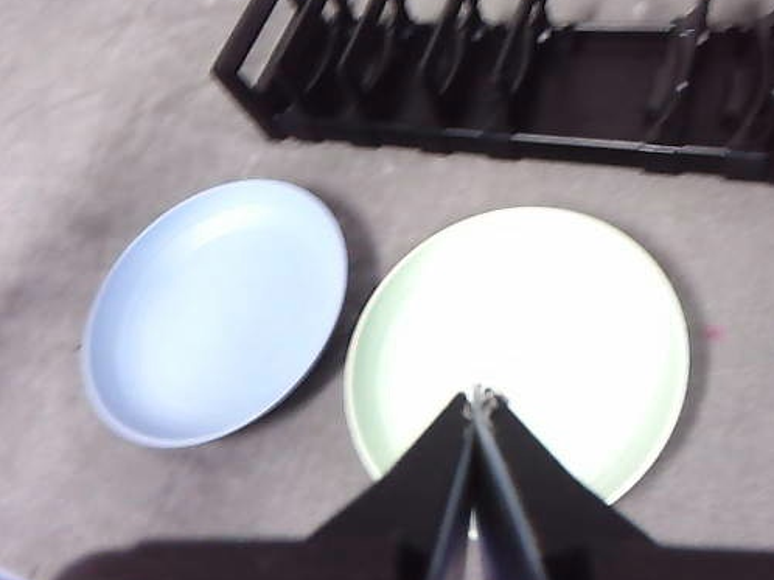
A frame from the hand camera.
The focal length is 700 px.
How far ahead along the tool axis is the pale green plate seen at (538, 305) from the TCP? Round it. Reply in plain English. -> Looking down the gripper's axis, the fingertips are behind the pale green plate seen at (538, 305) by 29 centimeters.
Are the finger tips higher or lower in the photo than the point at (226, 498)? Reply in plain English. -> The finger tips are higher in the photo.
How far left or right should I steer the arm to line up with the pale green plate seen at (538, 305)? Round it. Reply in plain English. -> To be in line with the pale green plate seen at (538, 305), the fingertips should slide 4 centimeters right.
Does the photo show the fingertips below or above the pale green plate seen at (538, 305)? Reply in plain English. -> The fingertips appear below the pale green plate seen at (538, 305) in the photo.
